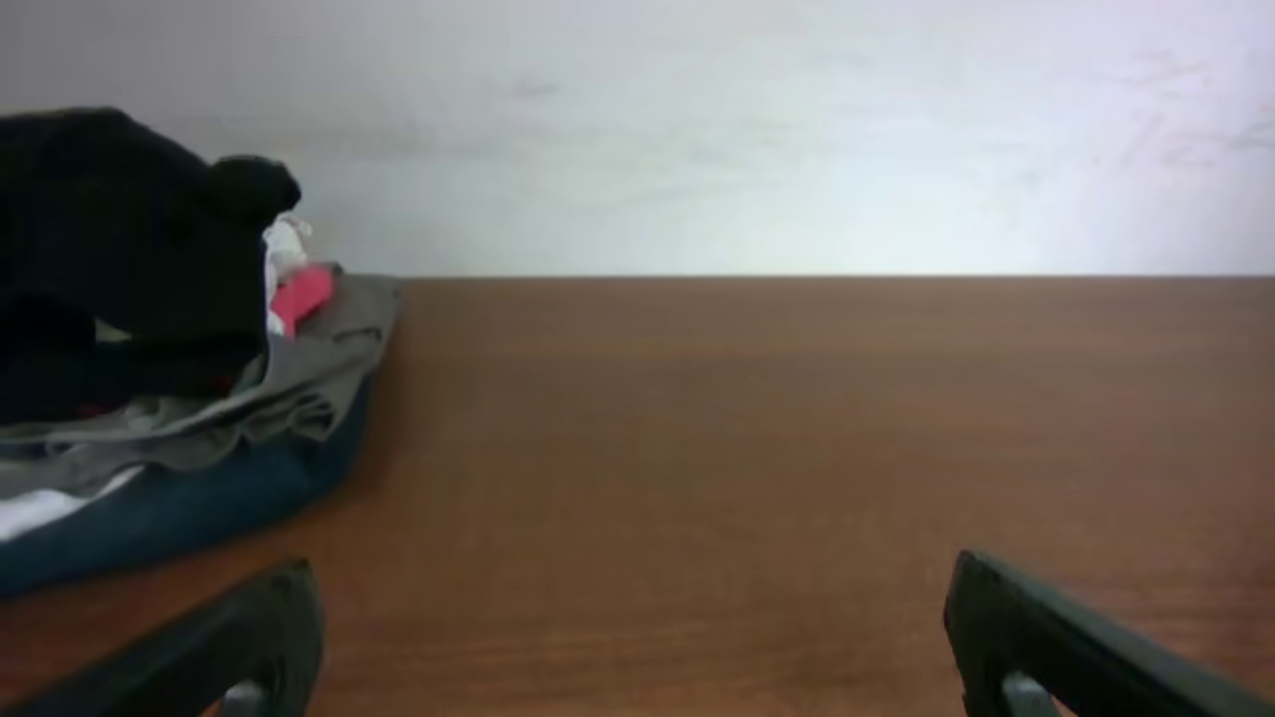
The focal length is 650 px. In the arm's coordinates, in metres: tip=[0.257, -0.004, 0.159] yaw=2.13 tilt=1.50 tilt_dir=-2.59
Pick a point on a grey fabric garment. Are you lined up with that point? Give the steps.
Grey fabric garment: pixel (321, 365)
Spot straight below the gripper: below the image
Gap right in the image ~ -0.162 m
Gap up in the image ~ 0.223 m
Image right, in the arm's axes = (cos(yaw), sin(yaw)) = (cos(2.13), sin(2.13)) = (-0.531, 0.848)
Image up, in the arm's axes = (-sin(yaw), cos(yaw)) = (-0.848, -0.531)
Move = gap right * image right + gap up * image up = -0.162 * (-0.531, 0.848) + 0.223 * (-0.848, -0.531) = (-0.103, -0.256) m
Goal = tip + move = (0.257, -0.004) + (-0.103, -0.256) = (0.154, -0.260) m
Distance to move = sqrt((-0.103)**2 + (-0.256)**2) = 0.276 m
Lined up (within 0.02 m)? 0.276 >= 0.02, so no
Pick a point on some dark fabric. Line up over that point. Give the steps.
Dark fabric: pixel (134, 222)
Spot straight below the gripper: below the image
Gap right in the image ~ -0.222 m
Gap up in the image ~ 0.210 m
Image right, in the arm's axes = (cos(yaw), sin(yaw)) = (cos(2.13), sin(2.13)) = (-0.531, 0.848)
Image up, in the arm's axes = (-sin(yaw), cos(yaw)) = (-0.848, -0.531)
Move = gap right * image right + gap up * image up = -0.222 * (-0.531, 0.848) + 0.210 * (-0.848, -0.531) = (-0.060, -0.300) m
Goal = tip + move = (0.257, -0.004) + (-0.060, -0.300) = (0.197, -0.304) m
Distance to move = sqrt((-0.060)**2 + (-0.300)**2) = 0.306 m
Lined up before moving (within 0.02 m)? 0.306 >= 0.02, so no
